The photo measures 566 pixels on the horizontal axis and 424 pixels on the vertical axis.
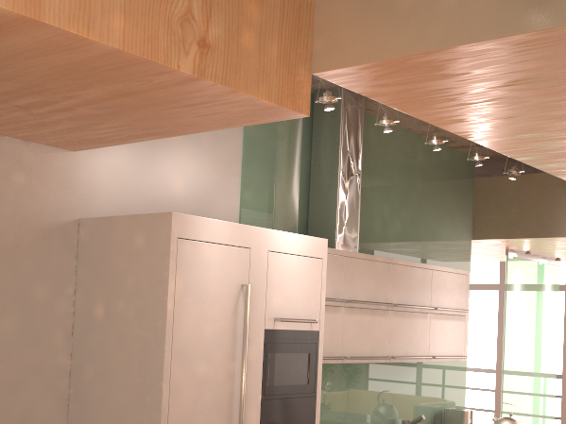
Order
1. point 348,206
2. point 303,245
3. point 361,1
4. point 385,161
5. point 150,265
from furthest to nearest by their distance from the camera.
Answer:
point 385,161, point 348,206, point 303,245, point 150,265, point 361,1

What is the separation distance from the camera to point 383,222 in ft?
21.4

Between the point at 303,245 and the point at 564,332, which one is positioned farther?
the point at 564,332

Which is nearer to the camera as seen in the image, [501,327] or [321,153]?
[321,153]

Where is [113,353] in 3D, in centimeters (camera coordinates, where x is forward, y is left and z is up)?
(413, 83, -70)

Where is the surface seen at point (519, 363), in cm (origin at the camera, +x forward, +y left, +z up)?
(835, -243, -155)

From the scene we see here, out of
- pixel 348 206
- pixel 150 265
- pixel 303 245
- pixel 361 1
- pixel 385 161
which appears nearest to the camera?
pixel 361 1

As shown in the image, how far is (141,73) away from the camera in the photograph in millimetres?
2967

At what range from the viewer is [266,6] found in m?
3.26

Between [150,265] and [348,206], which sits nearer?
[150,265]

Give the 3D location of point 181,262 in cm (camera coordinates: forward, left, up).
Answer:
(400, 48, -24)

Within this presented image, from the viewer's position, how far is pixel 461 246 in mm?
7458

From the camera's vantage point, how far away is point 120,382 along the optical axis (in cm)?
407

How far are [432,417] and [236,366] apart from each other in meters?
3.27

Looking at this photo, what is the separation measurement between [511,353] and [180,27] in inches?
247

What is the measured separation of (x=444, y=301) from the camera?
21.2ft

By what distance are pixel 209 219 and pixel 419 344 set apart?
2605 mm

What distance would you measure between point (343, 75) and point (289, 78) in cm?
24

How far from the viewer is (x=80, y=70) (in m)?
2.98

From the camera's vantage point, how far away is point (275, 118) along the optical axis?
3.49 meters

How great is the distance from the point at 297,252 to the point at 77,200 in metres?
1.19

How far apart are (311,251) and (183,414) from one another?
4.11ft

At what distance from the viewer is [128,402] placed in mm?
4013
